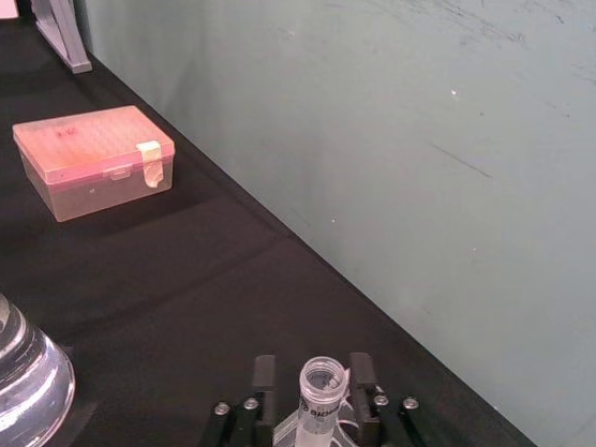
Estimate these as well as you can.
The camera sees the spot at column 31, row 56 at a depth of 58.6 centimeters.
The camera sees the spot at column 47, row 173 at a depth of 33.5 centimeters.
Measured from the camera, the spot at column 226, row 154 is 111.9 centimeters away.
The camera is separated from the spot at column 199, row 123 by 115.8 centimeters.
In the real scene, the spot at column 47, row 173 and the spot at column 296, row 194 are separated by 66.3 centimeters, point to point.
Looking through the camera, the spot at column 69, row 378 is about 25.2 centimeters away.
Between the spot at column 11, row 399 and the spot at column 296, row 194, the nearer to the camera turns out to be the spot at column 11, row 399.
